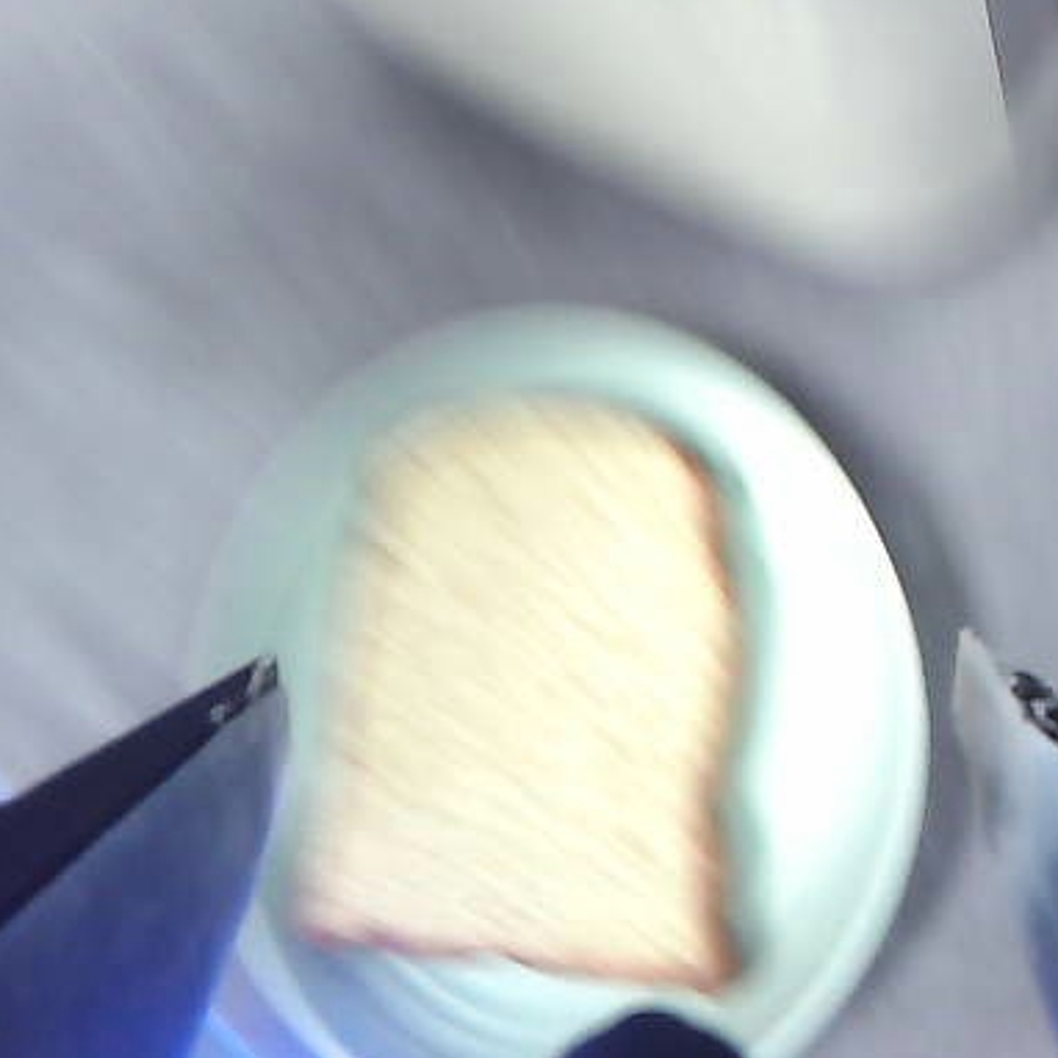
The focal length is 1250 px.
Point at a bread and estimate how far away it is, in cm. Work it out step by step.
Pixel: (458, 635)
Endpoints: (513, 956), (586, 401)
Span in pixels = √((586 − 513)² + (956 − 401)²) = 560 px
Real span ≈ 14.5 cm
Distance from the camera = focal length × real span ÷ span in pixels = 1250 × 14.5 ÷ 560 = 32.4 cm
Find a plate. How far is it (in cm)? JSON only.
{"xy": [835, 688], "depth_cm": 31.4}
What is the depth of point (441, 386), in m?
0.378
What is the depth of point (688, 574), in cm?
32.6
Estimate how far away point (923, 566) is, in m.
0.317
